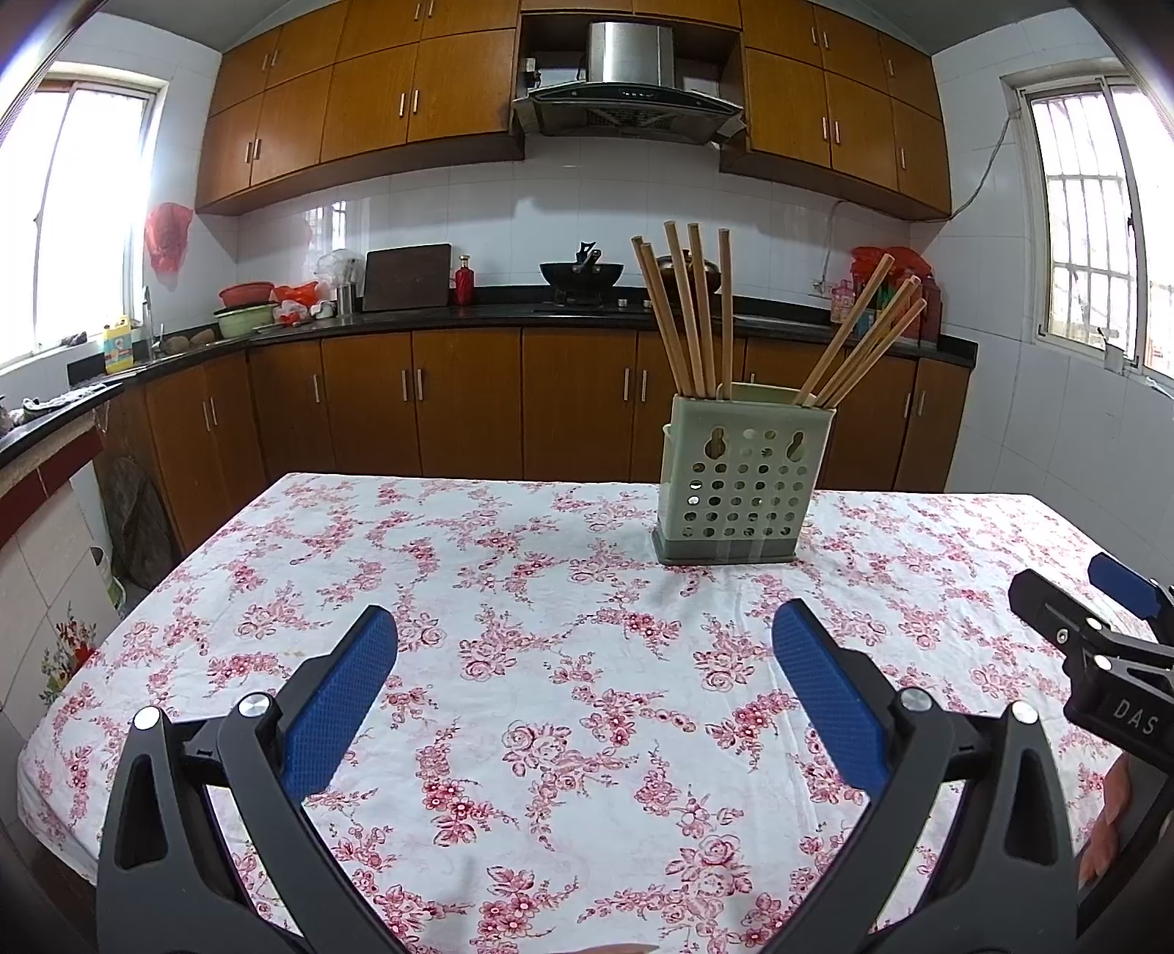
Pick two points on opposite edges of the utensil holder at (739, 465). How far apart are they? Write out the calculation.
True span ≈ 15.2 cm
Edges: (734, 563), (753, 384)
Apparent span = √((753 - 734)² + (563 - 384)²) = 180 px
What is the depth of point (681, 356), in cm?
28.8
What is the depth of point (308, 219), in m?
1.67
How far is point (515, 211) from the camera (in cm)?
171.9
